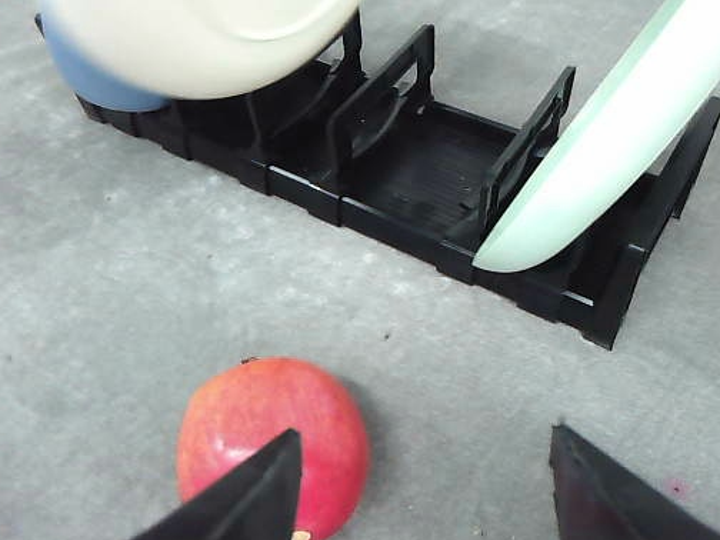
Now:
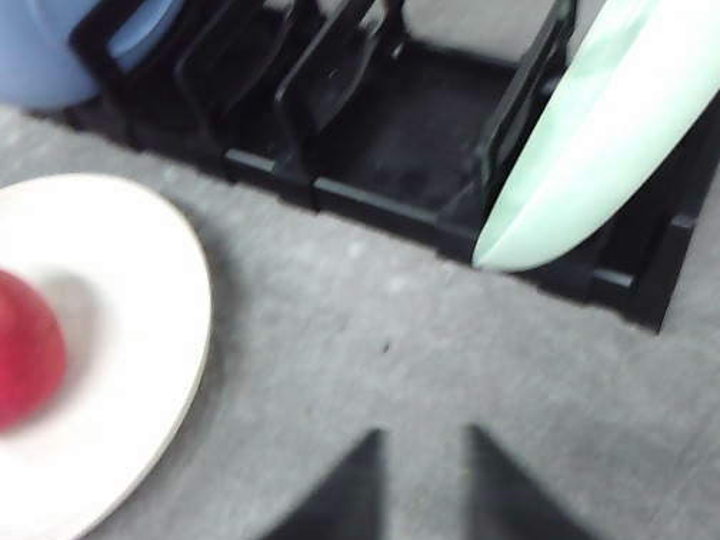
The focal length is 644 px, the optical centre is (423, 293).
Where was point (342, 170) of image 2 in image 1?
[364, 194]
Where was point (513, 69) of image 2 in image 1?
[514, 133]
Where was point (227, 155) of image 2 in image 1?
[271, 168]
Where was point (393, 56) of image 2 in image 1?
[418, 112]
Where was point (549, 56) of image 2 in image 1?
[545, 126]
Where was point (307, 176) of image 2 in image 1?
[337, 193]
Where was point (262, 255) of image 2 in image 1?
[288, 252]
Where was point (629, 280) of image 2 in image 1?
[591, 301]
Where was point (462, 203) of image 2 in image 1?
[464, 227]
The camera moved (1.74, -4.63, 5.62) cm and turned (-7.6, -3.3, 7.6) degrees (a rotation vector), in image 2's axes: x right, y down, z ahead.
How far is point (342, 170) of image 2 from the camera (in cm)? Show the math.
Match in image 1: (364, 194)
Lens distortion: small
Corrected for the turn = (364, 194) rotated by (7.6, 3.3, -7.6) degrees = (381, 112)
Disparity in y = 112 − 170 = -58 px
Pixels from centre = 112 − 293 = -181 px
Depth = (focal length × move down − pixels from centre × move ahead) / disparity = (644 × (-4.63) − (-181) × 5.62) / (-58) = (-2981.72 − (-1017.22)) / (-58) = -1964.5 / (-58) = 33.9 cm
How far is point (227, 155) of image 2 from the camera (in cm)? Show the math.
Match in image 1: (271, 168)
Lens distortion: small
Corrected for the turn = (271, 168) rotated by (7.6, 3.3, -7.6) degrees = (284, 98)
Disparity in x = 284 − 227 = 57 px
Pixels from centre = 284 − 423 = -139 px
Depth = (focal length × move right − pixels from centre × move ahead) / disparity = (644 × 1.74 − (-139) × 5.62) / 57 = (1120.56 − (-781.18)) / 57 = 1901.74 / 57 = 33.4 cm
